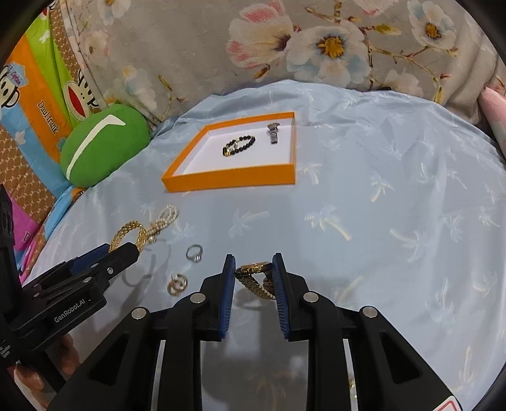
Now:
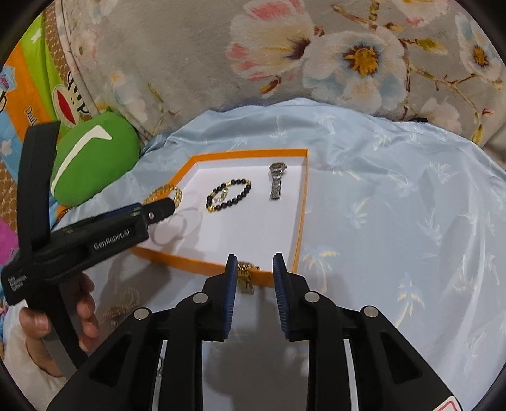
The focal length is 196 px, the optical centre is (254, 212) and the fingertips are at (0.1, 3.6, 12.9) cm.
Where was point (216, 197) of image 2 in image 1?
[230, 148]
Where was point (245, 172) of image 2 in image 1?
[248, 132]
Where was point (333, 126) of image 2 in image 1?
[312, 96]
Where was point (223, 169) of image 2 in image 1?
[230, 133]
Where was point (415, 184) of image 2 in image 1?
[377, 127]
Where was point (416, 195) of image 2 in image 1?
[379, 134]
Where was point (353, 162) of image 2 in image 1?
[328, 118]
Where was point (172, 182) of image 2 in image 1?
[188, 148]
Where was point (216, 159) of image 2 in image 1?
[224, 126]
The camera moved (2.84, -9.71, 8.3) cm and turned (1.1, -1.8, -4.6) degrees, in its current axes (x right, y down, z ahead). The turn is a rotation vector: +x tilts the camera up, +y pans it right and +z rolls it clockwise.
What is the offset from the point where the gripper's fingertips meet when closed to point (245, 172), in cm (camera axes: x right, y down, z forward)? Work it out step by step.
In image 1: (248, 132)
Lens distortion: too large to triangulate
Estimated depth ≈ 31.4 cm
Right of the camera = (x - centre x) · depth / focal length = (245 - 254) · 31.4 / 196 = -1.4 cm
Down from the camera = (y - centre y) · depth / focal length = (172 - 212) · 31.4 / 196 = -6.4 cm
Offset = (right, down, depth) - fingertips = (-1.4, -6.4, 31.4) - (0.1, 3.6, 12.9) = (-1.5, -10.0, 18.5) cm
Would the fingertips close on that exact spot? no
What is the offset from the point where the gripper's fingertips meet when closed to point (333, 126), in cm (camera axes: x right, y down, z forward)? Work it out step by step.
In image 1: (312, 96)
Lens distortion: too large to triangulate
Estimated depth ≈ 27.9 cm
Right of the camera ≈ 12.9 cm
Down from the camera ≈ -14.0 cm
Offset = (right, down, depth) - fingertips = (12.9, -14.0, 27.9) - (0.1, 3.6, 12.9) = (12.8, -17.6, 15.0) cm
Would the fingertips close on that exact spot? no
